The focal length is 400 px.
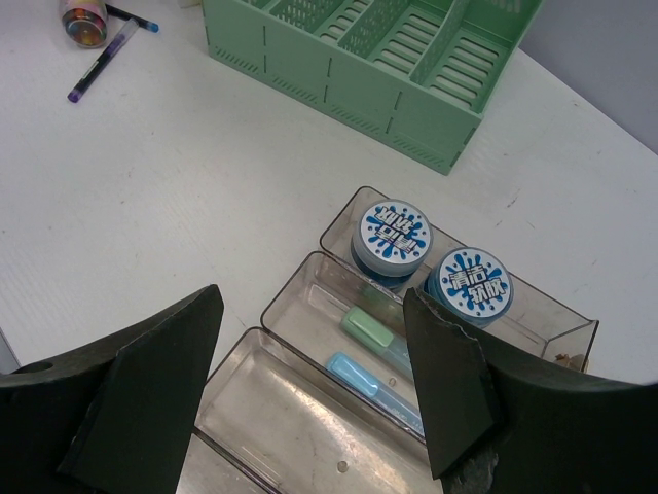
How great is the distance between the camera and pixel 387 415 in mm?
321

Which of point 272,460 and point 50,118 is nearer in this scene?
point 272,460

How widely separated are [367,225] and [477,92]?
0.31 meters

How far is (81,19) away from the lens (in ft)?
1.44

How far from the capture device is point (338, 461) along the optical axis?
1.020ft

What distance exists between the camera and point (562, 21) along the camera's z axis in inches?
20.77

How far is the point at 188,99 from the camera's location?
1.501ft

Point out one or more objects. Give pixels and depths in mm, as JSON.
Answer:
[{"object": "green highlighter", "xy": [368, 331], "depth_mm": 342}]

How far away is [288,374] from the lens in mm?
336

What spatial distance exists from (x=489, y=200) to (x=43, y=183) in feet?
1.51

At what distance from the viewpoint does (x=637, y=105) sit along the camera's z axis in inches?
20.16

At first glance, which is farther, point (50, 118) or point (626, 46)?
point (626, 46)

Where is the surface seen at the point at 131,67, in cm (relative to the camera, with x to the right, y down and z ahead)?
(-23.3, -21.8, 46.8)

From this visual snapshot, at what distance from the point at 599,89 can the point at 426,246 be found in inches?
16.31

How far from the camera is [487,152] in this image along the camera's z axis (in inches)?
18.83

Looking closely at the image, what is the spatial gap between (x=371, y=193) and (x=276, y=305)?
0.435 ft

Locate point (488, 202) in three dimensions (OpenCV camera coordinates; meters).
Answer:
(0.177, -0.056, 0.445)
